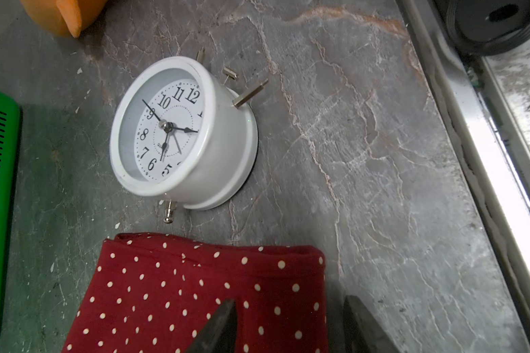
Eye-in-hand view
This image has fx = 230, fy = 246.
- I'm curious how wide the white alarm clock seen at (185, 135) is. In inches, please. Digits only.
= 3.7
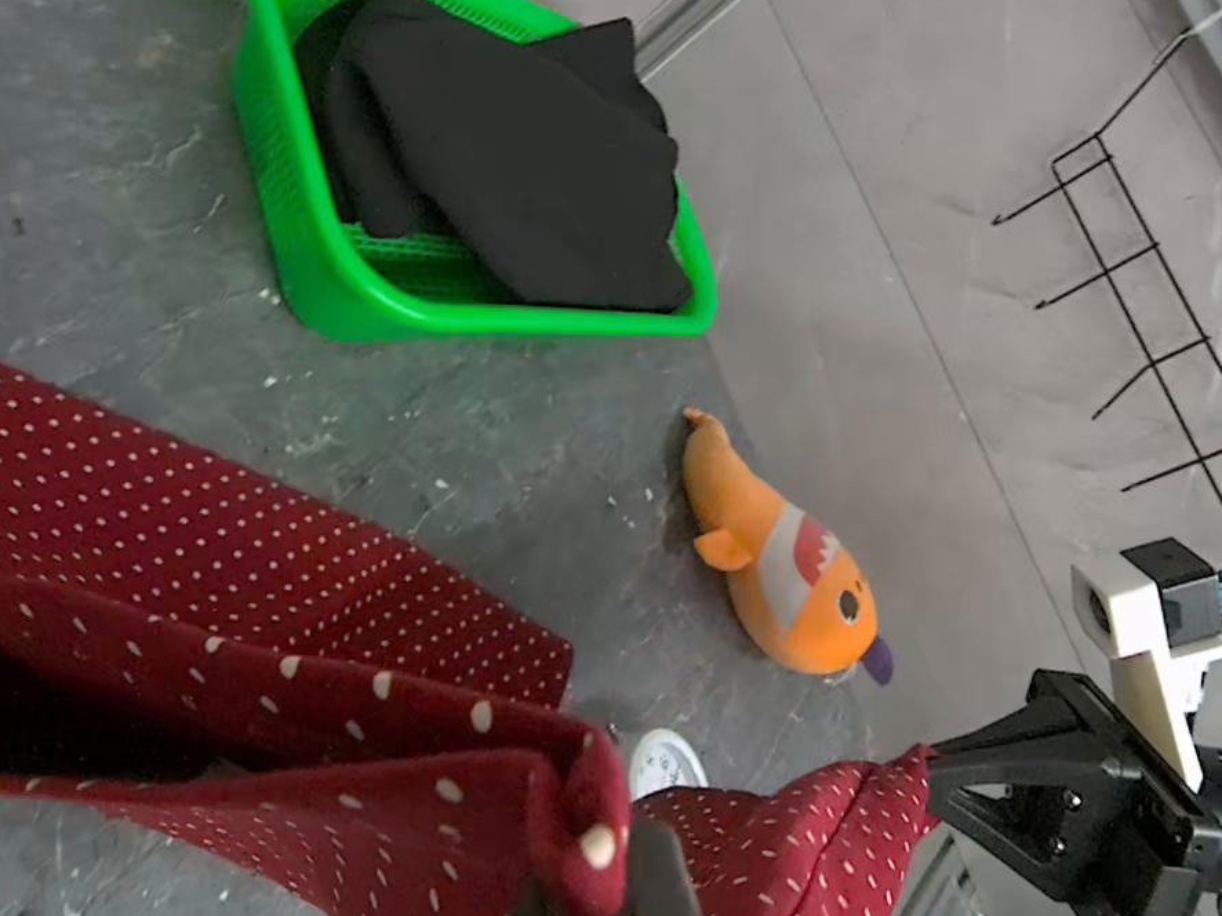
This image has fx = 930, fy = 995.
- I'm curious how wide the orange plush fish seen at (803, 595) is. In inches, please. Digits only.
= 3.3
